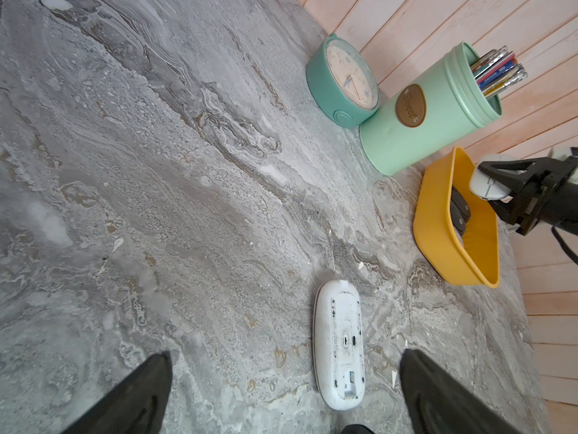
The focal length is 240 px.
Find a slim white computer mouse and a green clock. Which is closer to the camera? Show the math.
Slim white computer mouse: pixel (339, 347), depth ≈ 23.0 cm
Green clock: pixel (341, 82), depth ≈ 34.3 cm
Compare the depths: 23.0 < 34.3
Answer: slim white computer mouse
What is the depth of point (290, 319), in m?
0.24
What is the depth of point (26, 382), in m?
0.14
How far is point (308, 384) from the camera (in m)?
0.23
